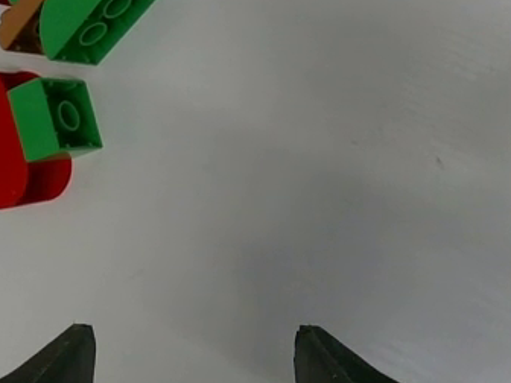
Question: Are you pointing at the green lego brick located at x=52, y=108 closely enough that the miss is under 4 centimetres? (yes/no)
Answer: no

